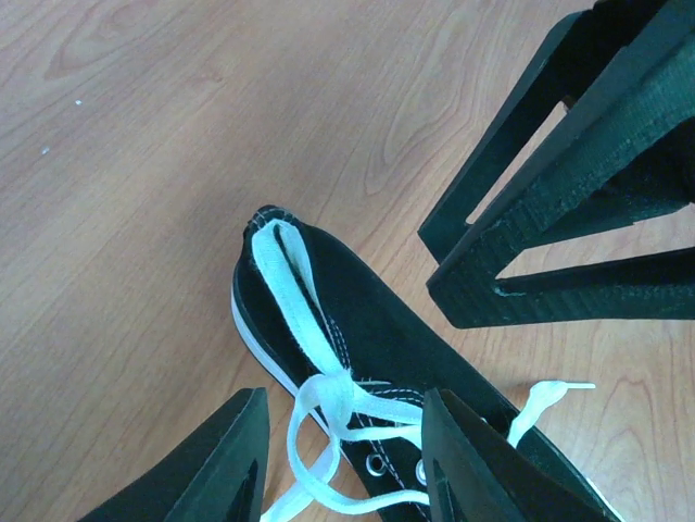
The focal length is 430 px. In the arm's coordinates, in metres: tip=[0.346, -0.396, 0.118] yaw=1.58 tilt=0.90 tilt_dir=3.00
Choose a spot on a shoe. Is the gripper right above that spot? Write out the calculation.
Shoe: pixel (358, 359)
Where the gripper would land: (302, 443)
Gap right in the picture ≈ 0.019 m
Gap up in the picture ≈ 0.030 m
Picture right, in the arm's axes = (cos(yaw), sin(yaw)) = (cos(1.58), sin(1.58)) = (-0.009, 1.000)
Picture up, in the arm's axes = (-sin(yaw), cos(yaw)) = (-1.000, -0.009)
Move = gap right × picture right + gap up × picture up = 0.019 × (-0.009, 1.000) + 0.030 × (-1.000, -0.009) = (-0.030, 0.019) m
Target = tip + move = (0.346, -0.396) + (-0.030, 0.019) = (0.316, -0.377) m
Length of the move = √((-0.030)² + 0.019²) = 0.036 m
Lined up (within 0.02 m)? 0.036 ≥ 0.02, so no
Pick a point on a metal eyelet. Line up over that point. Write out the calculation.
Metal eyelet: pixel (375, 464)
Where the gripper would land: (302, 443)
Gap right in the picture ≈ 0.024 m
Gap up in the picture ≈ -0.009 m
Picture right, in the arm's axes = (cos(yaw), sin(yaw)) = (cos(1.58), sin(1.58)) = (-0.009, 1.000)
Picture up, in the arm's axes = (-sin(yaw), cos(yaw)) = (-1.000, -0.009)
Move = gap right × picture right + gap up × picture up = 0.024 × (-0.009, 1.000) + (-0.009) × (-1.000, -0.009) = (0.009, 0.024) m
Target = tip + move = (0.346, -0.396) + (0.009, 0.024) = (0.355, -0.372) m
Length of the move = √(0.009² + 0.024²) = 0.026 m
Already lined up (within 0.02 m)? 0.026 ≥ 0.02, so no
